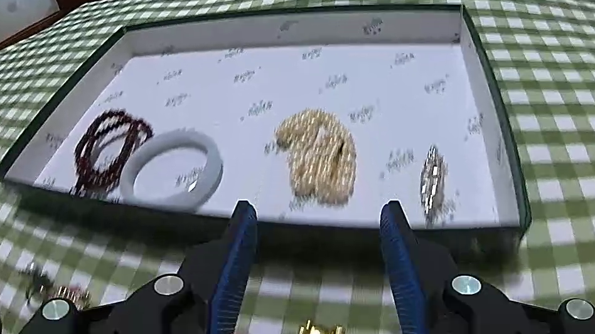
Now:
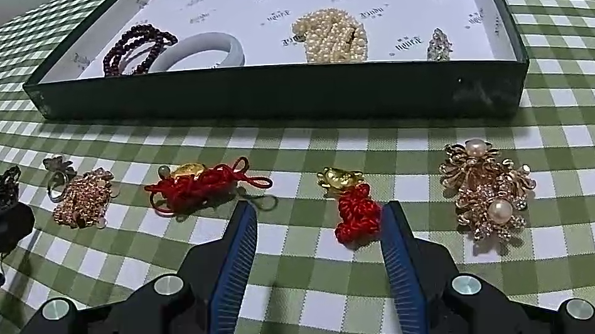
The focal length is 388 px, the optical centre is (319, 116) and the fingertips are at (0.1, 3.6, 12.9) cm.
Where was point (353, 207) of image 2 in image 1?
out of view
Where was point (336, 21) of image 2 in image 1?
[322, 126]
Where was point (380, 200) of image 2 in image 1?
out of view
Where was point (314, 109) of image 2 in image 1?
[297, 247]
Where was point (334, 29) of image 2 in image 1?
[320, 138]
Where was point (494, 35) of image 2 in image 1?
[495, 160]
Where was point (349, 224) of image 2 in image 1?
out of view
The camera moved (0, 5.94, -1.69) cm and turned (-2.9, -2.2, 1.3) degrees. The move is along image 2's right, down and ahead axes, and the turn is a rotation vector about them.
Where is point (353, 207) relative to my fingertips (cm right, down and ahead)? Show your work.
In image 1: out of view, so can't triangulate
Depth ≈ 14.9 cm
Right of the camera = (x - centre x) × depth / focal length = (353 - 319) × 14.9 / 388 = 1.3 cm
Down from the camera = (y - centre y) × depth / focal length = (207 - 116) × 14.9 / 388 = 3.5 cm
From the fingertips = (right, down, depth) - fingertips = (1.3, 3.5, 14.9) - (0.1, 3.6, 12.9) = (1.2, -0.1, 2.0) cm
Would closing now pinch that exact spot? no
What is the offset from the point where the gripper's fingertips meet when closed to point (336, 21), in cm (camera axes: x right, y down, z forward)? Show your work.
In image 1: (322, 126)
Lens distortion: small
Without the rotation = (322, 126) rotated by (2.9, 2.2, -1.3) degrees = (337, 106)
Parallax in y = 106 - 21 = 85 px
Pixels from centre = 106 - 116 = -10 px
Depth = (focal length × move down - pixels from centre × move ahead) / parallax = (388 × 5.94 - (-10) × (-1.69)) / 85 = (2304.72 - 16.9) / 85 = 2287.82 / 85 = 26.9 cm
Right of the camera = (x - centre x) × depth / focal length = (336 - 319) × 26.9 / 388 = 1.2 cm
Down from the camera = (y - centre y) × depth / focal length = (21 - 116) × 26.9 / 388 = -6.6 cm
From the fingertips = (right, down, depth) - fingertips = (1.2, -6.6, 26.9) - (0.1, 3.6, 12.9) = (1.1, -10.2, 14.0) cm
Would closing now pinch that exact spot? no
